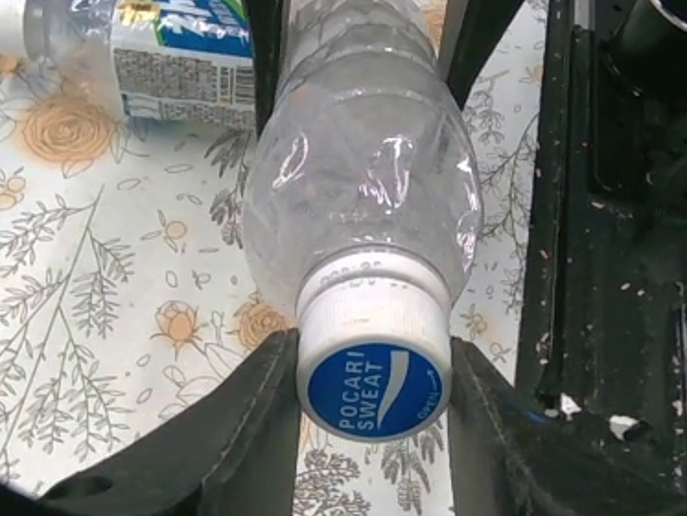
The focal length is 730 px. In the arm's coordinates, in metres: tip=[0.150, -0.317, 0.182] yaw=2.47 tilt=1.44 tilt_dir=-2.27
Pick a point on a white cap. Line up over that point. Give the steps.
White cap: pixel (374, 306)
Going straight down, the gripper lands at: (376, 353)
Gap right in the image ≈ -0.004 m
Gap up in the image ≈ 0.000 m
Image right, in the arm's axes = (cos(yaw), sin(yaw)) = (cos(2.47), sin(2.47)) = (-0.783, 0.622)
Image up, in the arm's axes = (-sin(yaw), cos(yaw)) = (-0.622, -0.783)
Move = gap right × image right + gap up × image up = -0.004 × (-0.783, 0.622) + 0.000 × (-0.622, -0.783) = (0.003, -0.002) m
New position = tip + move = (0.150, -0.317) + (0.003, -0.002) = (0.153, -0.319) m
Length of the move = √(0.003² + (-0.002)²) = 0.004 m
Already lined up (within 0.02 m)? 0.004 < 0.02, so yes
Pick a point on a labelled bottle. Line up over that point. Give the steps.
Labelled bottle: pixel (146, 34)
Going straight down, the gripper lands at: (376, 353)
Gap right in the image ≈ -0.085 m
Gap up in the image ≈ 0.184 m
Image right, in the arm's axes = (cos(yaw), sin(yaw)) = (cos(2.47), sin(2.47)) = (-0.783, 0.622)
Image up, in the arm's axes = (-sin(yaw), cos(yaw)) = (-0.622, -0.783)
Move = gap right × image right + gap up × image up = -0.085 × (-0.783, 0.622) + 0.184 × (-0.622, -0.783) = (-0.048, -0.197) m
New position = tip + move = (0.150, -0.317) + (-0.048, -0.197) = (0.102, -0.514) m
Length of the move = √((-0.048)² + (-0.197)²) = 0.203 m
Already lined up (within 0.02 m)? 0.203 ≥ 0.02, so no
